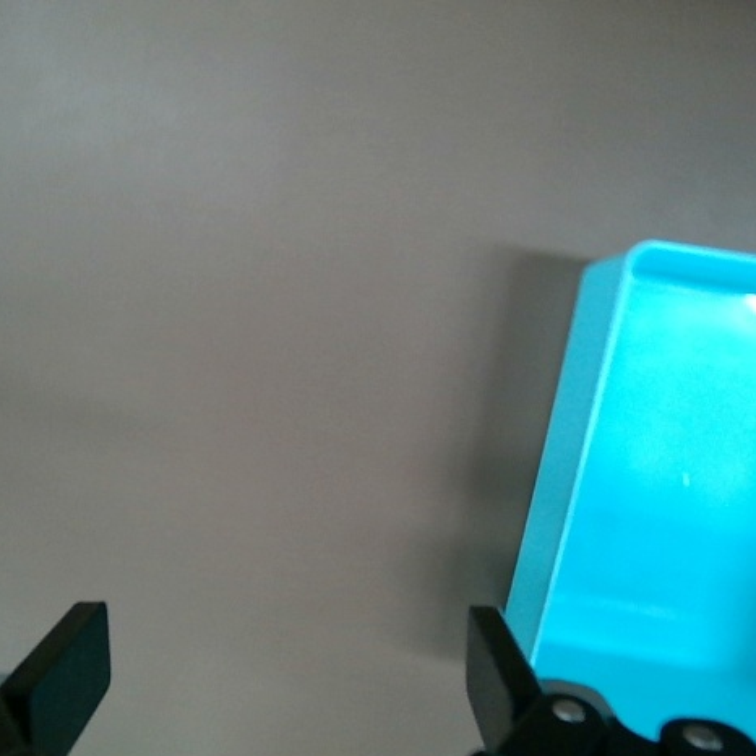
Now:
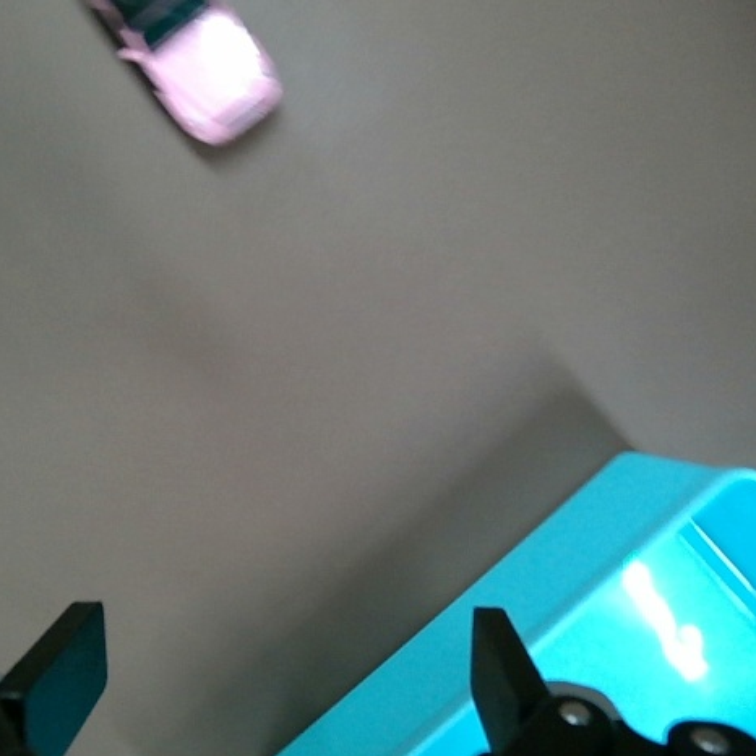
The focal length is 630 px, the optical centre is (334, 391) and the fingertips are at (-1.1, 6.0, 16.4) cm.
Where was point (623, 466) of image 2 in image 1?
[587, 280]
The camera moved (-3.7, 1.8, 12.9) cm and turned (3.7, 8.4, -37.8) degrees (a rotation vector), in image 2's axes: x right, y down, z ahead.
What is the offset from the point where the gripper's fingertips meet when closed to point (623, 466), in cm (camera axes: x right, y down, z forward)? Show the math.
In image 1: (587, 280)
Lens distortion: small
With the camera's turn undone = (587, 280) rotated by (-3.7, -8.4, 37.8) degrees = (492, 464)
Parallax in x = 492 - 623 = -131 px
Pixels from centre = 492 - 334 = 158 px
Depth = (focal length * move right - pixels from centre * move ahead) / parallax = (630 * (-3.7) - 158 * 12.9) / (-131) = (-2331 - 2038.2) / (-131) = -4369.2 / (-131) = 33.4 cm
Right of the camera = (x - centre x) * depth / focal length = (623 - 334) * 33.4 / 630 = 15.3 cm
Down from the camera = (y - centre y) * depth / focal length = (466 - 391) * 33.4 / 630 = 4.0 cm
From the fingertips = (right, down, depth) - fingertips = (15.3, 4.0, 33.4) - (-1.1, 6.0, 16.4) = (16.4, -2.0, 17.0) cm
Between the fingers? no
